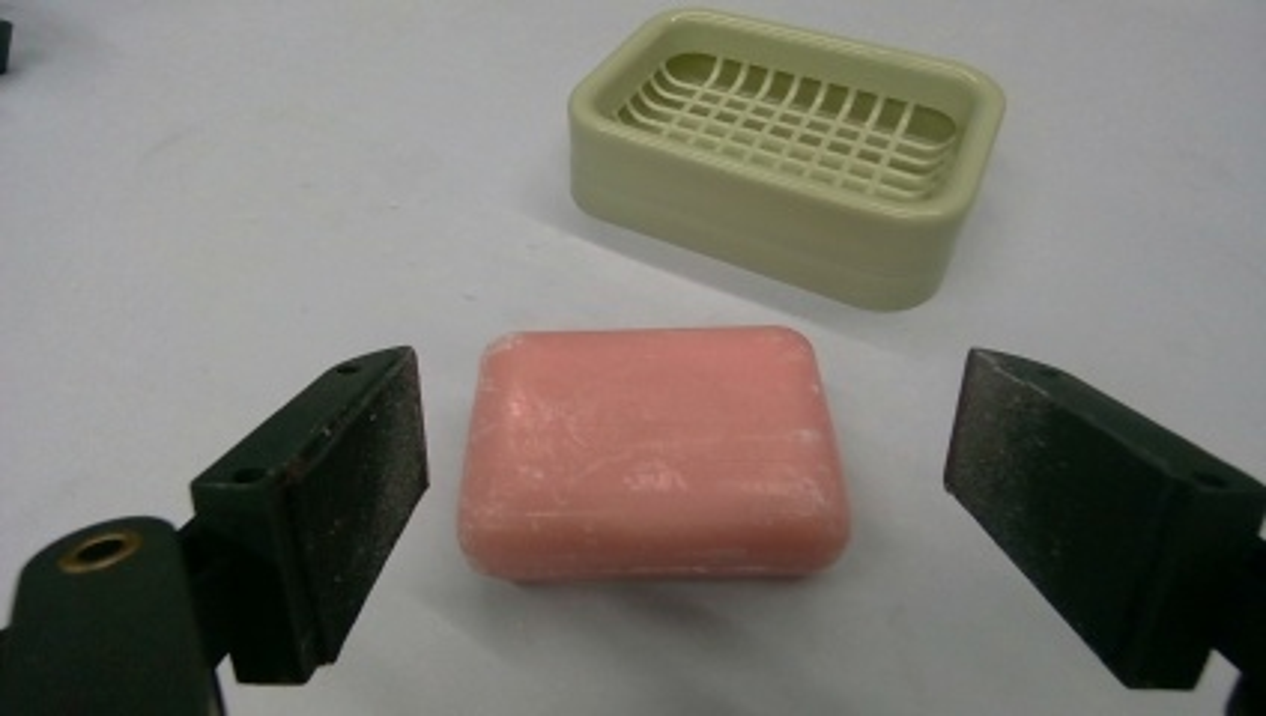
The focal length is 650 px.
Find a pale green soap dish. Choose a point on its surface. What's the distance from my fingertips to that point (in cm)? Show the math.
Where the fingertips would meet: at (683, 395), depth ≈ 11.2 cm
Pale green soap dish: at (783, 144), depth ≈ 21.0 cm
Ahead = object depth - fingertip depth = 21.0 - 11.2 = 9.8 cm
Right of the fingertips ≈ 4.0 cm
Down from the fingertips ≈ -7.6 cm
Total distance = sqrt(ahead^2 + right^2 + down^2) = sqrt(9.8^2 + 4.0^2 + (-7.6)^2) = 13.0 cm
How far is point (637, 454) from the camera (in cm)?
12.7
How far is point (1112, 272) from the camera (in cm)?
19.3
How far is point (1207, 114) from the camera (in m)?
0.24
